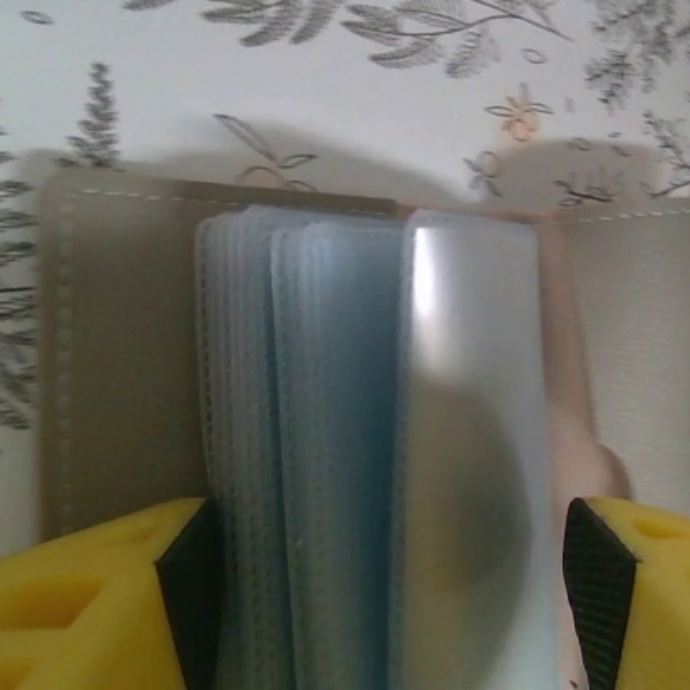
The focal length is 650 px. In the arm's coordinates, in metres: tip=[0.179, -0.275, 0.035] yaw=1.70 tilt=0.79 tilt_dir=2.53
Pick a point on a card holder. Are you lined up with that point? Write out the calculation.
Card holder: at (121, 357)
Spot straight below the gripper: (398, 527)
Offset right in the picture ≈ -0.034 m
Offset up in the picture ≈ 0.025 m
Picture right, in the arm's axes = (cos(yaw), sin(yaw)) = (cos(1.70), sin(1.70)) = (-0.129, 0.992)
Picture up, in the arm's axes = (-sin(yaw), cos(yaw)) = (-0.992, -0.129)
Move = offset right × picture right + offset up × picture up = -0.034 × (-0.129, 0.992) + 0.025 × (-0.992, -0.129) = (-0.020, -0.037) m
New position = tip + move = (0.179, -0.275) + (-0.020, -0.037) = (0.159, -0.312) m
Distance to move = √((-0.020)² + (-0.037)²) = 0.042 m
Lined up (within 0.02 m)? 0.042 ≥ 0.02, so no
